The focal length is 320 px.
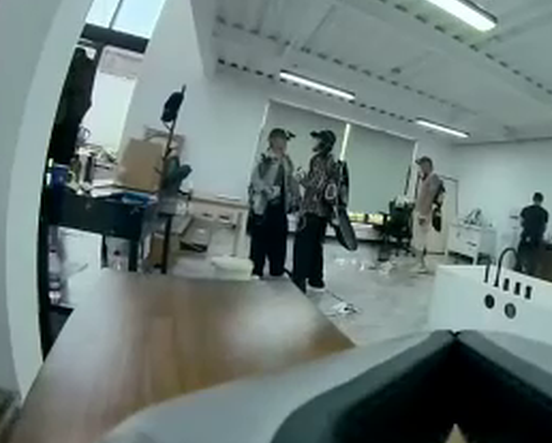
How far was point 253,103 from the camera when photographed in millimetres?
5949

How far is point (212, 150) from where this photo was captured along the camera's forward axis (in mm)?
6069

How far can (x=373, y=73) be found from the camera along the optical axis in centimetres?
431.4

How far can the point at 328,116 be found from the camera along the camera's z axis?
545.7 centimetres

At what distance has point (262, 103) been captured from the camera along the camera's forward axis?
594.0 cm

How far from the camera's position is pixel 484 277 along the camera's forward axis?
7.095 feet

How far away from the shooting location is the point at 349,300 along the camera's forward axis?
325.2cm

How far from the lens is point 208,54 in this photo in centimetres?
479.7

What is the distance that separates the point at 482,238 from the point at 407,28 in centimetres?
318.2

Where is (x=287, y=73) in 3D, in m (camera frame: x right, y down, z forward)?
(0.050, -2.090, 4.565)

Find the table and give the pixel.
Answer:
[157,349]

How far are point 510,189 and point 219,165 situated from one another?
4931 millimetres

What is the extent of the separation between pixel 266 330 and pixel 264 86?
571.9 centimetres

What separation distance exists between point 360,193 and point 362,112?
129.9cm

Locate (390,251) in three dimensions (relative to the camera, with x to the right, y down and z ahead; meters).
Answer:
(1.659, 0.491, 4.749)

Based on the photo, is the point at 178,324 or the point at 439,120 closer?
the point at 178,324

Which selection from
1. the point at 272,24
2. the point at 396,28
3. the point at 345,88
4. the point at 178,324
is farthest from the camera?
the point at 345,88

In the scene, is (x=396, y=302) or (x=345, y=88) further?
(x=345, y=88)
